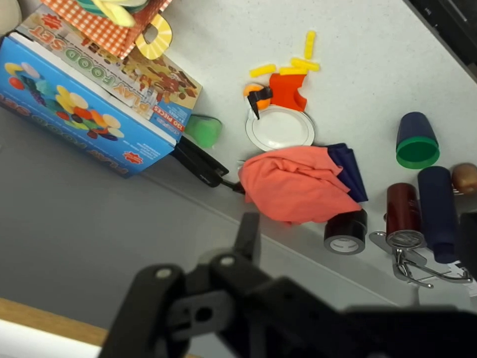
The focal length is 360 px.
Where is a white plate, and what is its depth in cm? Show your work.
Location: (282, 130)
Endpoints: (246, 131), (311, 122)
Apparent span = sqrt((311 - 246)^2 + (131 - 122)^2) = 66 px
Real span: about 14.8 cm
Distance from the camera = focal length * real span / apparent span = 360 * 14.8 / 66 = 80.7 cm
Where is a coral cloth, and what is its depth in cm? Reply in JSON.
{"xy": [293, 187], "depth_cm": 89.4}
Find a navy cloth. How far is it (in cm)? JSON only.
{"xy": [340, 153], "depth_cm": 83.6}
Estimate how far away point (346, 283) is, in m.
1.14
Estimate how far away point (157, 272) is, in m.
0.11
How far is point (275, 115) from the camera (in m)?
0.77
